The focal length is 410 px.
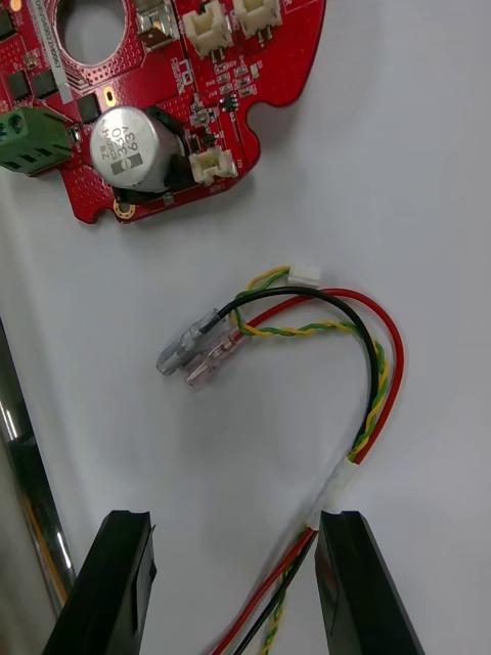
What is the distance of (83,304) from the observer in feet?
0.374

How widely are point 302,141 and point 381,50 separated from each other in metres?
0.027

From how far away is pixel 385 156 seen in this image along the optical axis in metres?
0.100

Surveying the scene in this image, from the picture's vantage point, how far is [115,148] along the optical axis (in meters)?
0.081

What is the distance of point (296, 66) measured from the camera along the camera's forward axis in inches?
3.33

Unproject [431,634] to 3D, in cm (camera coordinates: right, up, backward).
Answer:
(6.1, -9.6, -12.4)

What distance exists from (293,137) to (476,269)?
0.058 meters

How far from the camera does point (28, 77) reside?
10.0cm

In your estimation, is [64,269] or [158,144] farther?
[64,269]

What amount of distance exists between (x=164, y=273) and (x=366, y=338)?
57 mm

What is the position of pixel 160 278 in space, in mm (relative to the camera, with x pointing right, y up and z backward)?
(-21, 13, -111)

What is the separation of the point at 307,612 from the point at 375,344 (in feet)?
0.292

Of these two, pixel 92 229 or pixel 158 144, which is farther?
pixel 92 229

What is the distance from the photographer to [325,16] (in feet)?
0.312

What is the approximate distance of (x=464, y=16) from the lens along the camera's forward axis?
0.093 metres

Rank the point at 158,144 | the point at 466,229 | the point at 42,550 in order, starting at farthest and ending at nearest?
the point at 42,550, the point at 466,229, the point at 158,144

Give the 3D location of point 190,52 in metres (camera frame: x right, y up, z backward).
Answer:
(-0.010, 0.061, -0.089)

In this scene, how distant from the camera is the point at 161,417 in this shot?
4.65 inches

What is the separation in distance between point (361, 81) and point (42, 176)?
0.086 metres

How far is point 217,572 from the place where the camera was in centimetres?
12.6

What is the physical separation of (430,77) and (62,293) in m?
0.110

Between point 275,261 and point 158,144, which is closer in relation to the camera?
point 158,144

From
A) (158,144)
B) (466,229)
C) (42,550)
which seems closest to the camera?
(158,144)
